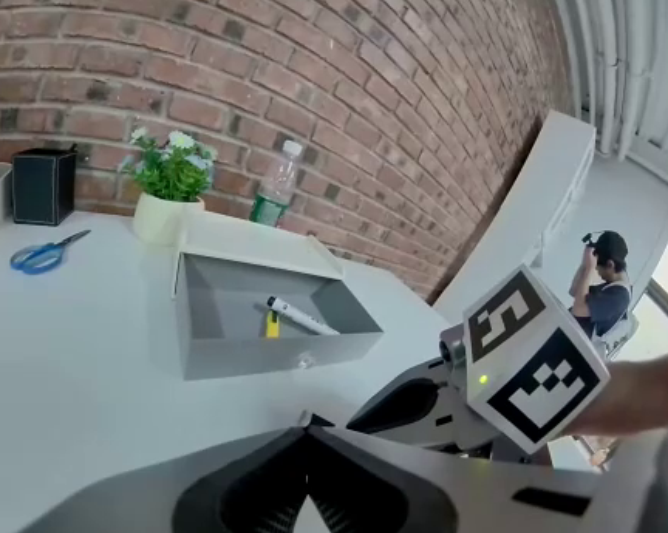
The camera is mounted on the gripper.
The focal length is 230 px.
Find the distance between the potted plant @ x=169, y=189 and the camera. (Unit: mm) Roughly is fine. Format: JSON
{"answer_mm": 323}
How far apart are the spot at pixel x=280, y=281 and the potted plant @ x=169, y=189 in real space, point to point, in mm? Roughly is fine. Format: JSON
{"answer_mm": 241}
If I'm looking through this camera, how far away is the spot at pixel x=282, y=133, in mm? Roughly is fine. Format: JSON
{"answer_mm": 491}
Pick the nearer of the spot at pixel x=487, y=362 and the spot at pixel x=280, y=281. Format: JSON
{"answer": "spot at pixel x=487, y=362"}
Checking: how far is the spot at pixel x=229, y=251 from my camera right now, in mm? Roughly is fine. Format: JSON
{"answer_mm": 264}
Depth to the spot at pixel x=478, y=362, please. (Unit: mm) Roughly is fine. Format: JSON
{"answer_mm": 117}
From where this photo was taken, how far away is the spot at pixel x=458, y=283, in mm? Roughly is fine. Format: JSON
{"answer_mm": 1222}
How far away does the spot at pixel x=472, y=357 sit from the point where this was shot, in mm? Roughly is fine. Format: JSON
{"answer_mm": 126}
